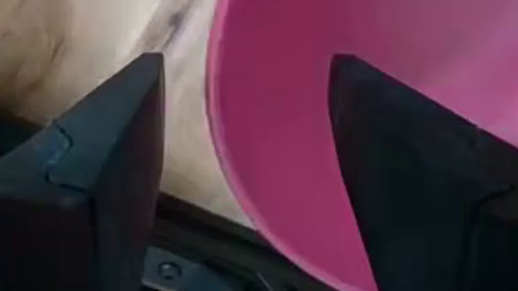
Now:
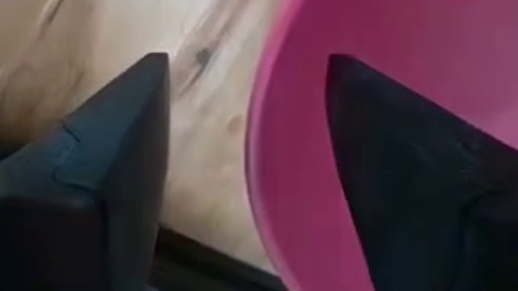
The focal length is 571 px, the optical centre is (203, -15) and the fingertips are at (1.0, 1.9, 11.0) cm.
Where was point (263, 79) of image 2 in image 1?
[215, 42]
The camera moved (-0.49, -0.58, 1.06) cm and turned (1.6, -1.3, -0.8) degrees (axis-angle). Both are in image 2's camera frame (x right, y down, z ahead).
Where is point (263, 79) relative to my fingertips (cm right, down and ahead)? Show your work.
Match in image 1: (215, 42)
Lens distortion: small
Corrected for the turn = (215, 42) rotated by (-1.6, 1.3, 0.8) degrees = (227, 58)
Disparity in x = 227 - 263 = -36 px
Pixels from centre = 227 - 203 = 24 px
Depth = (focal length × move right - pixels from centre × move ahead) / disparity = (571 × (-0.49) - 24 × 1.06) / (-36) = (-279.79 - 25.44) / (-36) = -305.23 / (-36) = 8.5 cm
Right of the camera = (x - centre x) × depth / focal length = (263 - 203) × 8.5 / 571 = 0.9 cm
Down from the camera = (y - centre y) × depth / focal length = (79 - (-15)) × 8.5 / 571 = 1.4 cm
Offset = (right, down, depth) - fingertips = (0.9, 1.4, 8.5) - (1.0, 1.9, 11.0) = (-0.1, -0.5, -2.5) cm
Would closing now pinch that exact spot? maybe
